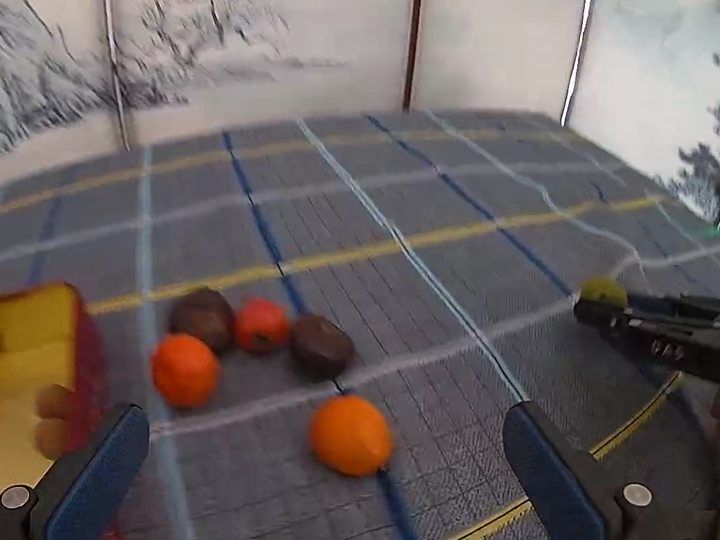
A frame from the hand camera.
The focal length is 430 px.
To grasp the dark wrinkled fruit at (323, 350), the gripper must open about 3.7 cm.
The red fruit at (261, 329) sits 24.0 cm from the camera.
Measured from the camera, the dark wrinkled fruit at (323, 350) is 22.7 cm away.
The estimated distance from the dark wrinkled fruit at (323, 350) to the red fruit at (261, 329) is 3.9 cm.
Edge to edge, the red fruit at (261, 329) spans 3.1 cm.
